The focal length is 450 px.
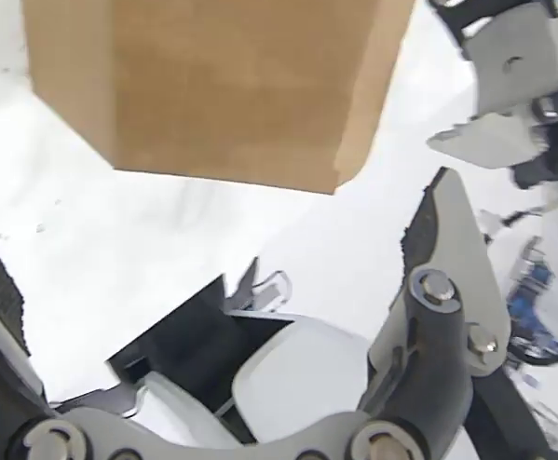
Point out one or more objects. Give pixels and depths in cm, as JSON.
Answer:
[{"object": "carton", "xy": [206, 69], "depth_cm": 13.0}]

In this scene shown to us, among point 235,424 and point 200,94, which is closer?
point 200,94

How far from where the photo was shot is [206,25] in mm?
122

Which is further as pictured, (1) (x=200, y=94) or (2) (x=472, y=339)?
(1) (x=200, y=94)

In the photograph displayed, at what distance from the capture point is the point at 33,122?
0.198m

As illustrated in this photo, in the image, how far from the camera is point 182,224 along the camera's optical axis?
0.324 meters

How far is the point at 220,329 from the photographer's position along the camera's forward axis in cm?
91.0

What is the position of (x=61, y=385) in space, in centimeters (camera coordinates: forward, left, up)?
(32.4, 15.8, -11.5)

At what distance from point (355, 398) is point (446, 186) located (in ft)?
1.424

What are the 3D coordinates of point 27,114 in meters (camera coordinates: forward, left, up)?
(0.194, 0.120, 0.054)

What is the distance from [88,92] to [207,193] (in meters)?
0.184

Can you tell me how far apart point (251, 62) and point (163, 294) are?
0.854 feet

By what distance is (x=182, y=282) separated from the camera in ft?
1.197

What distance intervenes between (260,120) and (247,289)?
3.371 ft

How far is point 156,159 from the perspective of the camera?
148 mm

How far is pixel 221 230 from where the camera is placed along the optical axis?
36.5 centimetres

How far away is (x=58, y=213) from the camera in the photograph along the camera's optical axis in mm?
239

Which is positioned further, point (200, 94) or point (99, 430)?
point (200, 94)
